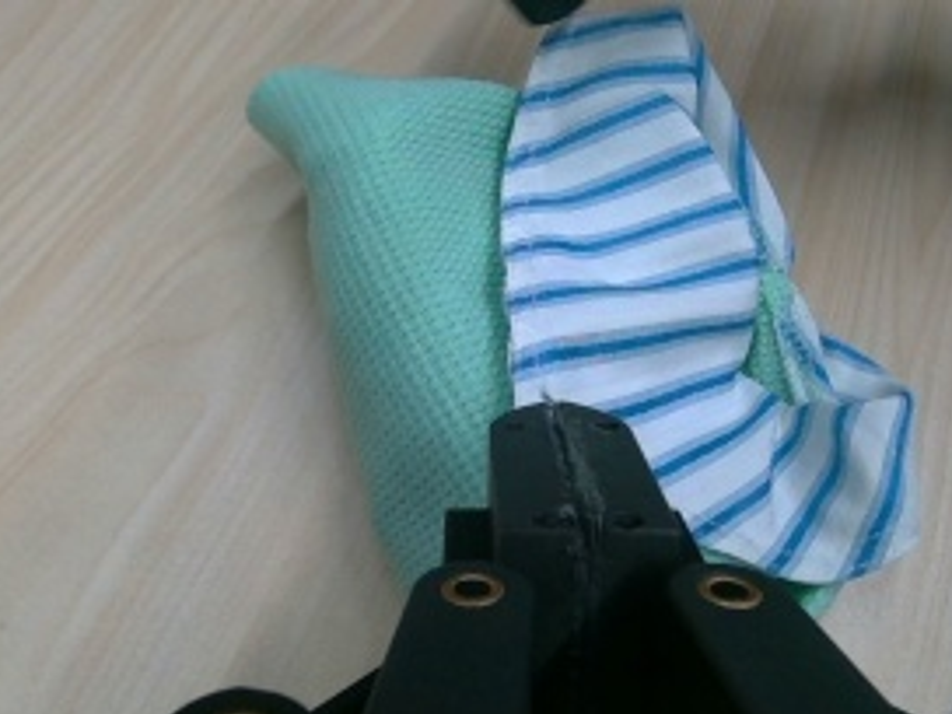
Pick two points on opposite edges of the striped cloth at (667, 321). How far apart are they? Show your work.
Physical size ≈ 12.4 cm
Edges: (530, 88), (822, 582)
Size in the image = √((822 - 530)² + (582 - 88)²) = 574 px
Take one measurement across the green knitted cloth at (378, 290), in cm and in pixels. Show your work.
Physical size ≈ 9.6 cm
Edges: (373, 511), (383, 78)
Size in the image = √((383 - 373)² + (511 - 78)²) = 433 px
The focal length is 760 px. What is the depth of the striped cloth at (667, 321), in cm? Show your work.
Distance from the camera = focal length · physical size / size in the image = 760 · 12.4 / 574 = 16.4 cm
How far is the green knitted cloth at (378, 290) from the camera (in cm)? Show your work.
Distance from the camera = focal length · physical size / size in the image = 760 · 9.6 / 433 = 16.8 cm
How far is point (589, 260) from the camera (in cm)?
16.0
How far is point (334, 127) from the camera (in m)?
0.163
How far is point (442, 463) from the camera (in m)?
0.133
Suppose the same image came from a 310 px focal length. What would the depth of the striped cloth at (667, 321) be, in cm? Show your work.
Distance from the camera = focal length · physical size / size in the image = 310 · 12.4 / 574 = 6.7 cm
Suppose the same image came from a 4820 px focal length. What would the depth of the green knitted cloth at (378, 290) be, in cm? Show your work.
Distance from the camera = focal length · physical size / size in the image = 4820 · 9.6 / 433 = 106.9 cm
